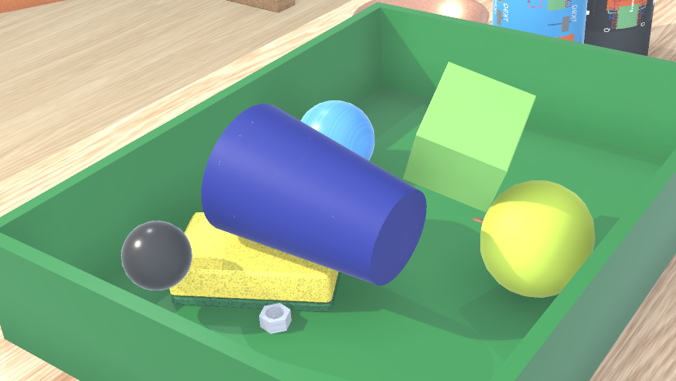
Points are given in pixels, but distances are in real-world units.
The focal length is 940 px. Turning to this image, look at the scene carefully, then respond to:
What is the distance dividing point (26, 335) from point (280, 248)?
0.151 meters

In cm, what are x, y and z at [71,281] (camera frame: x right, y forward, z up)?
(-13.4, 47.5, -4.6)

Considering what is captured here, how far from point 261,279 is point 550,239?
167 millimetres

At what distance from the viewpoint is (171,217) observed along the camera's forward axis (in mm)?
635

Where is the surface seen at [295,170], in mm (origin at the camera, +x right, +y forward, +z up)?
(-23, 518, 11)

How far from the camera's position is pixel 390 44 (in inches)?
31.04

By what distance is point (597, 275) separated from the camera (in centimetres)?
45.8

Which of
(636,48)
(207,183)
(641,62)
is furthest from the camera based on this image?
(636,48)

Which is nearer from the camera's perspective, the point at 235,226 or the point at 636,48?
the point at 235,226

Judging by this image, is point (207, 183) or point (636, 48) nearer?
point (207, 183)

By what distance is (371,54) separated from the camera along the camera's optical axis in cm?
78.6

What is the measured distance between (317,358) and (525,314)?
12.3cm

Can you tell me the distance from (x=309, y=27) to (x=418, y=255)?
410mm

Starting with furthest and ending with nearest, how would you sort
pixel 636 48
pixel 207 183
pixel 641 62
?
pixel 636 48, pixel 641 62, pixel 207 183

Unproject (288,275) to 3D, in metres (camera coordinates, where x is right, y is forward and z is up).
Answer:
(-0.029, 0.546, -0.049)

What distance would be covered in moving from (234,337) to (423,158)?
148 mm

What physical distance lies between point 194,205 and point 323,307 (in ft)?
0.476

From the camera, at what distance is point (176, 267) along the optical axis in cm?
52.6

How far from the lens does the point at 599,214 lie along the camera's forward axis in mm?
629

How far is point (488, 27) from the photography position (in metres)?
0.728

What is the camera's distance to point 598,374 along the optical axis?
50.4 centimetres

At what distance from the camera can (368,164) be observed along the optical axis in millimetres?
526
